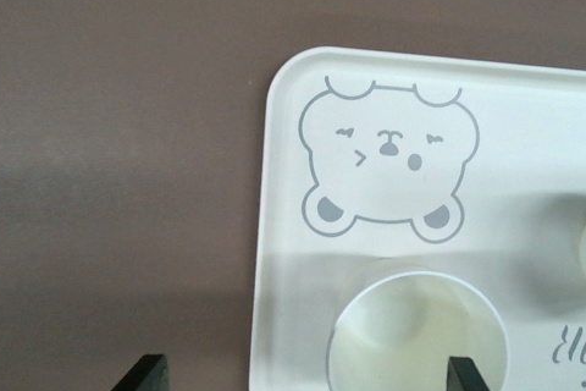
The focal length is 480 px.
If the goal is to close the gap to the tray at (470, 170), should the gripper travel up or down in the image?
up
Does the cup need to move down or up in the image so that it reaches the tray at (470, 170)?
up
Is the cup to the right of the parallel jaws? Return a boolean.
True
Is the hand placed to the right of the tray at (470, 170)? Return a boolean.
False
